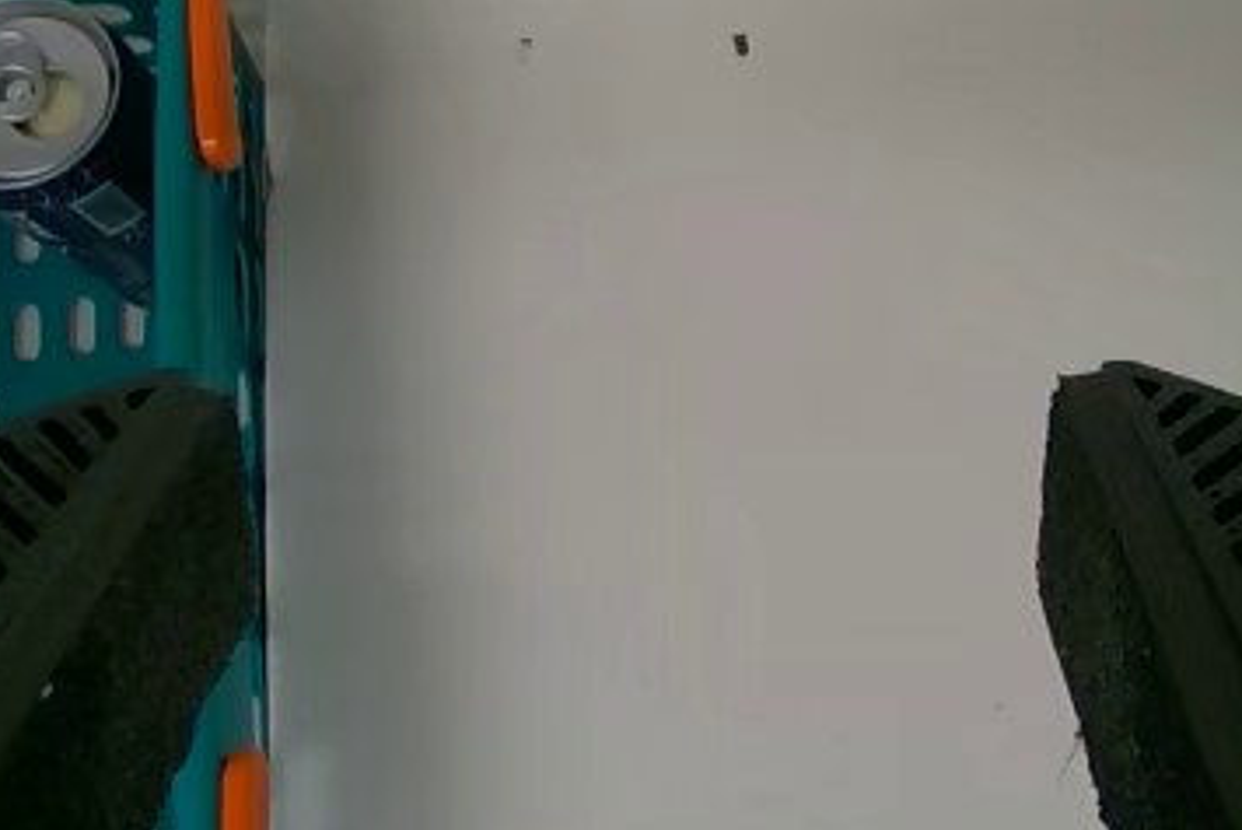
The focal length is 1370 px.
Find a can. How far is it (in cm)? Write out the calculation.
Position in the image: (26, 103)
Edges: (9, 214), (123, 50)
Size in the image = sqrt((123 - 9)^2 + (214 - 50)^2) = 200 px
Actual size: about 5.1 cm
Distance from the camera = focal length * actual size / size in the image = 1370 * 5.1 / 200 = 34.9 cm
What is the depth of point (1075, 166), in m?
0.361
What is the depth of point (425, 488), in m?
0.337
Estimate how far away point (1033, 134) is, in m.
0.363
